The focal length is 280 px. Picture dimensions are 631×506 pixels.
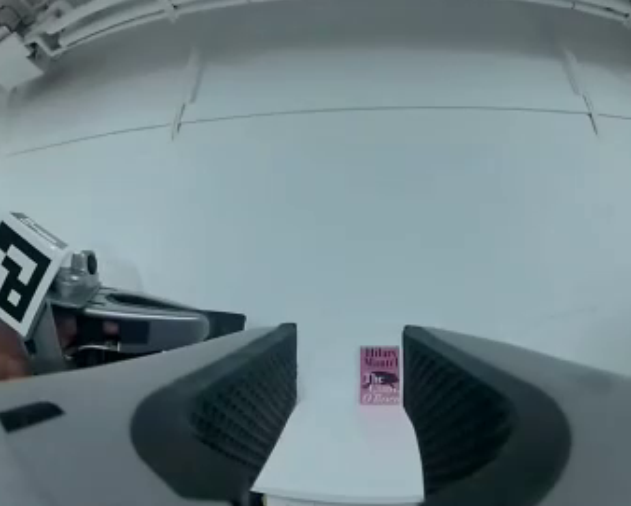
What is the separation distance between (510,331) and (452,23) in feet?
6.11

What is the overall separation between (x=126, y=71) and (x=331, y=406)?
2675 mm

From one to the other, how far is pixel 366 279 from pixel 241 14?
6.882 feet

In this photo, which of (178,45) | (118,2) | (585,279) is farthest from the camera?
(178,45)

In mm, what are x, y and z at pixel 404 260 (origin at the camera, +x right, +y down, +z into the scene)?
(385, 40, 1200)

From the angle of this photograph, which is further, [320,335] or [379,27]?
[379,27]

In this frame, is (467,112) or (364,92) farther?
(364,92)

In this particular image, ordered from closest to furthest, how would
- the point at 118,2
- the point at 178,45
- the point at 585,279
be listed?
the point at 585,279, the point at 118,2, the point at 178,45

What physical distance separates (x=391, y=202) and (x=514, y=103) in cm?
93.6

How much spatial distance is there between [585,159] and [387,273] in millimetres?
1262

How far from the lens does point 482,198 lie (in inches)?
45.60

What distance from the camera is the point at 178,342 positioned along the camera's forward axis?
220mm

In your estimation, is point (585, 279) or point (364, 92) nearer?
point (585, 279)

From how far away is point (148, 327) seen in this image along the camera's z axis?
205 mm

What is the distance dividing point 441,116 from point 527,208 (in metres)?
0.64

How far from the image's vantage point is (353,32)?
142.8cm

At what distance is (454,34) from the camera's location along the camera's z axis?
1.29 meters

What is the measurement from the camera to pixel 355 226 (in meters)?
1.26

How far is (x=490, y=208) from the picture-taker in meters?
1.15

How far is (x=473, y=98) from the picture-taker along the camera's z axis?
1.22m

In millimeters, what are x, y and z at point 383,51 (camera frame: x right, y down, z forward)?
(389, -1192, 1368)

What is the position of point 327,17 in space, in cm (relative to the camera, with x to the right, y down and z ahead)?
(4.4, -156.5, 148.4)

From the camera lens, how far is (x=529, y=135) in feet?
3.73
